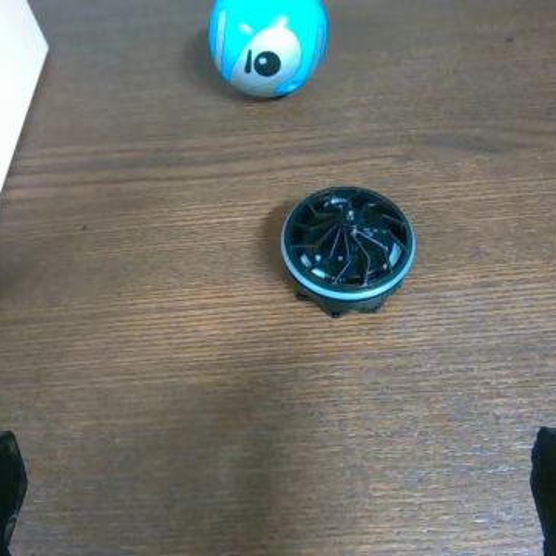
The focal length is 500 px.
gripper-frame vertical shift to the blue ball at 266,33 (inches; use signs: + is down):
-3.1
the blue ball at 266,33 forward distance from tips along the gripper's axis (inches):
7.3
